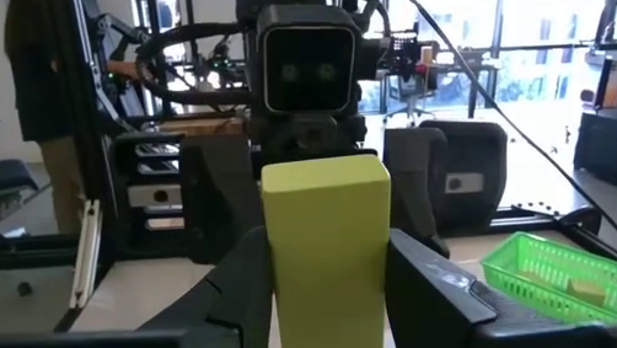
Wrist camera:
the spot at (65, 105) distance from viewpoint (meters) = 0.530
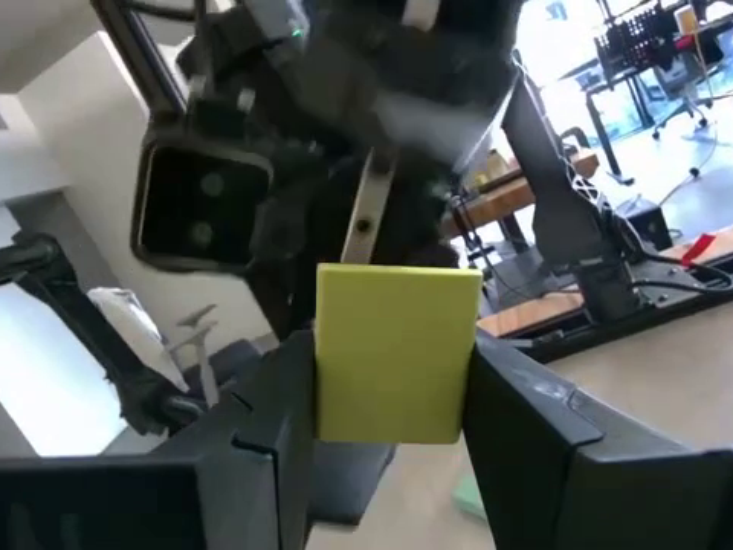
the spot at (67, 422) distance from viewpoint (meters) = 2.923
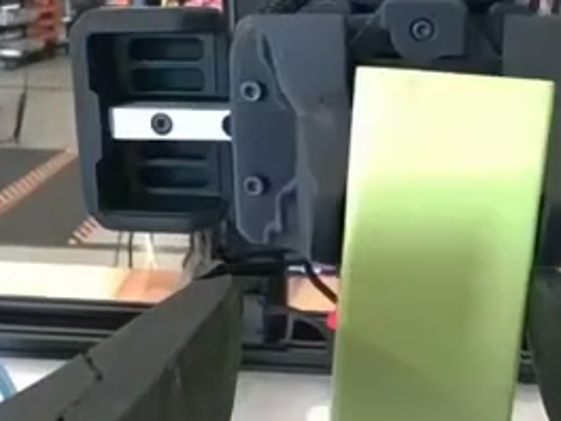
the spot at (188, 305) distance from viewpoint (meters) = 0.091
